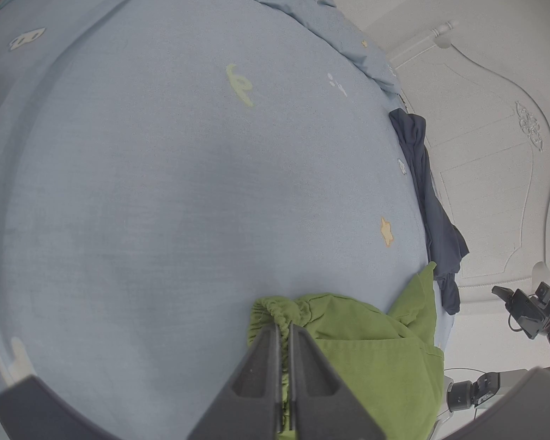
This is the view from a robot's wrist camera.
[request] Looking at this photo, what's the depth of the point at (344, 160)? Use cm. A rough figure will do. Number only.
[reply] 19
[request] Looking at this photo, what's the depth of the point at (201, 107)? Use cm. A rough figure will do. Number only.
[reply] 11
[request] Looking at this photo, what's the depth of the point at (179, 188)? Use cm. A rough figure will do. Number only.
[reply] 9
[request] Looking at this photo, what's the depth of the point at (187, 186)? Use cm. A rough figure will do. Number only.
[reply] 9
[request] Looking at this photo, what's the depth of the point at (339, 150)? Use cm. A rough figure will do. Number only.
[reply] 19
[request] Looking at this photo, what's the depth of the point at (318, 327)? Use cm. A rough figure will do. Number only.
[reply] 11
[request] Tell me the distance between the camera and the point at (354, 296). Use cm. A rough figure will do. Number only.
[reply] 14
